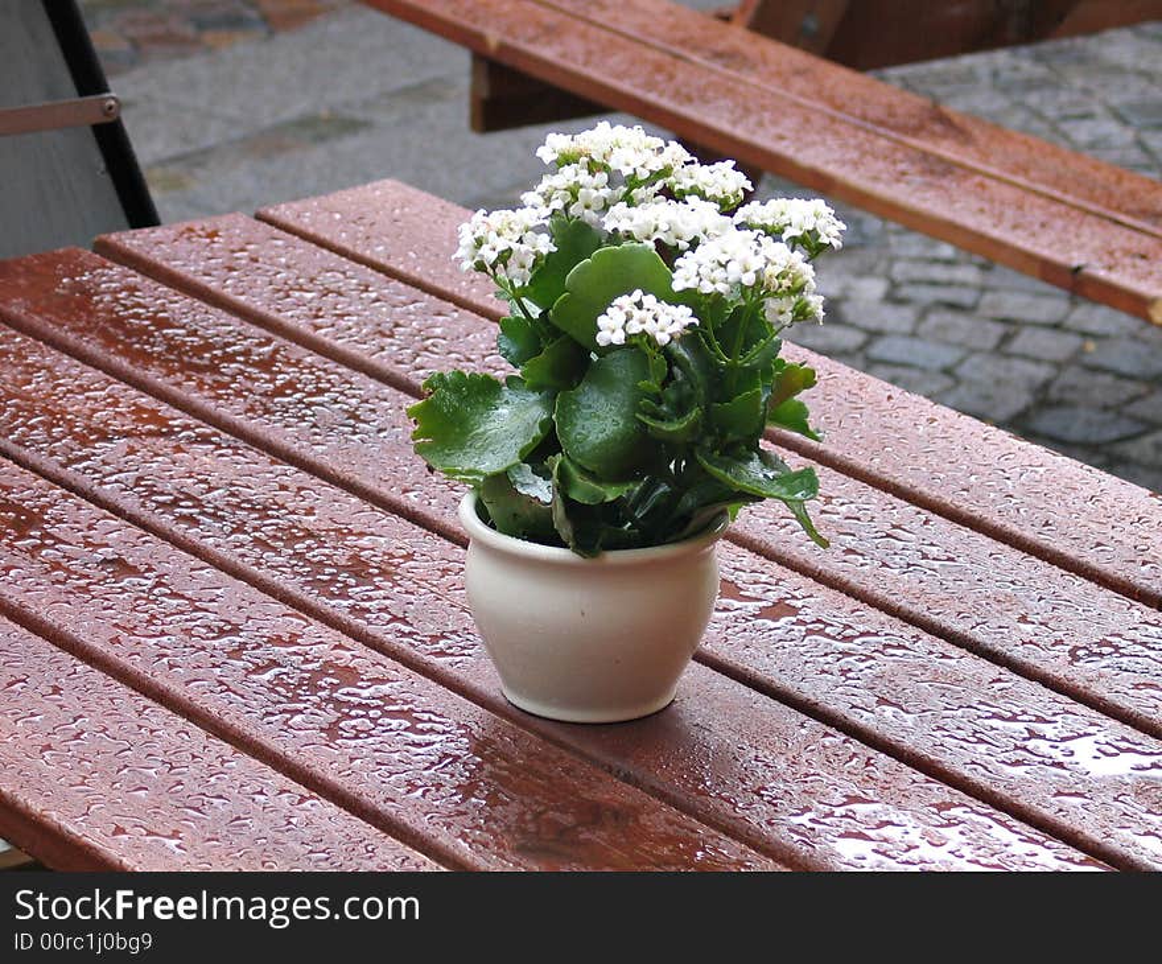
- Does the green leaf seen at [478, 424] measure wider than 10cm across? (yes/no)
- No.
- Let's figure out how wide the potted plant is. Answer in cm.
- To fit around the potted plant, the fingers should spread 19cm.
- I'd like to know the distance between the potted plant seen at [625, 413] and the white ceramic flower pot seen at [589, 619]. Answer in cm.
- Taking depth into account, the potted plant seen at [625, 413] and the white ceramic flower pot seen at [589, 619] are 10cm apart.
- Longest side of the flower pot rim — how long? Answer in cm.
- End to end, the flower pot rim spans about 12cm.
